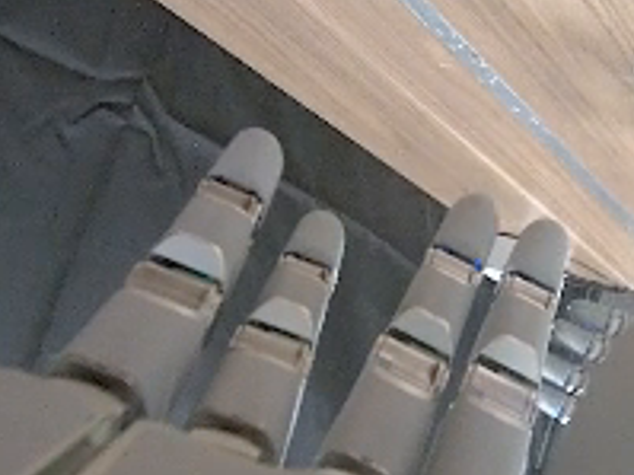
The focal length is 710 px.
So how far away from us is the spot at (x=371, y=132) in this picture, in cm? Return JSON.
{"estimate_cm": 71.0}
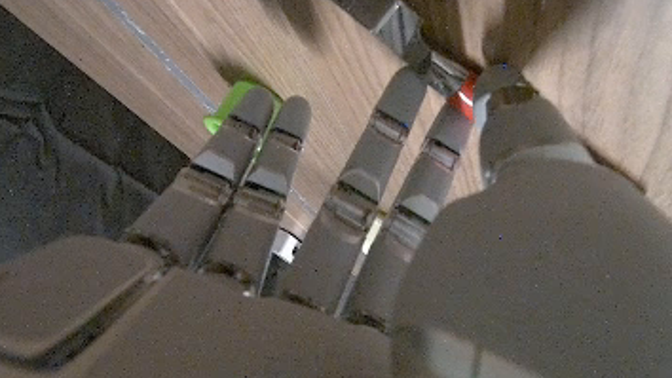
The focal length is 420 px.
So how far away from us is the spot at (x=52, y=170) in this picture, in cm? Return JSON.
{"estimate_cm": 54.0}
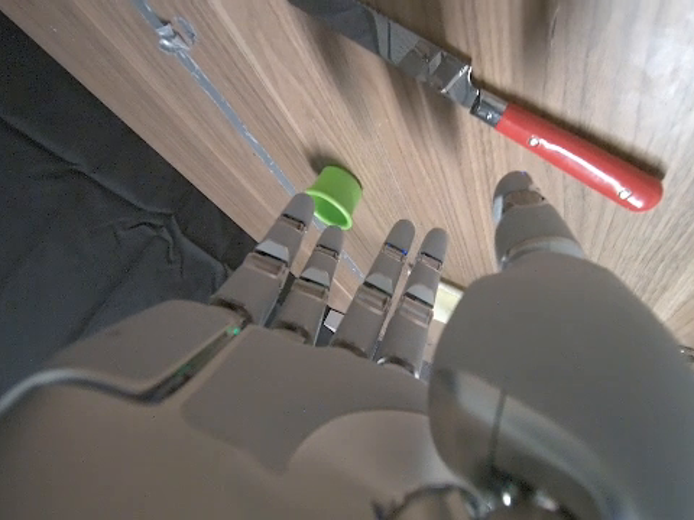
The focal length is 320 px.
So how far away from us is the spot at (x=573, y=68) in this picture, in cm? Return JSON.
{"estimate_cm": 13.2}
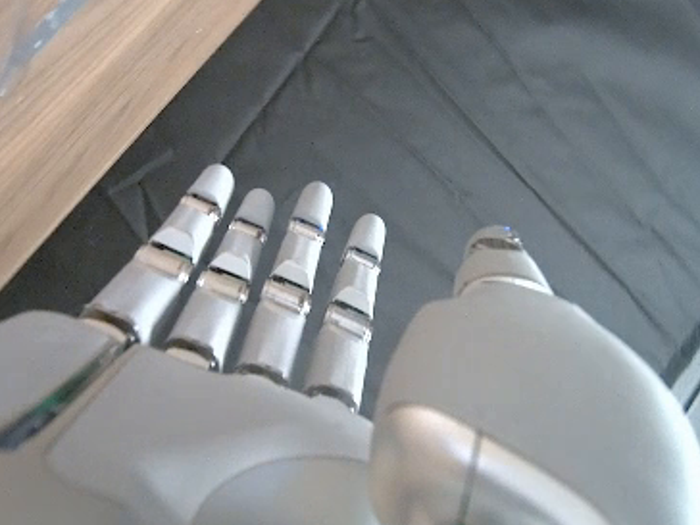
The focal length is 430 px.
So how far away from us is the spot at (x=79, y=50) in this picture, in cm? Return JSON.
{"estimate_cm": 29.5}
